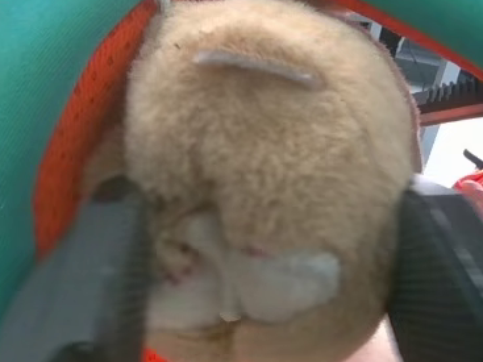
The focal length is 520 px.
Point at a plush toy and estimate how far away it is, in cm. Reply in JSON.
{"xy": [265, 183], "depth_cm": 7.8}
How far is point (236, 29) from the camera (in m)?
0.08
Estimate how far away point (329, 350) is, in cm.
8.6
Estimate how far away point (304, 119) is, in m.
0.08
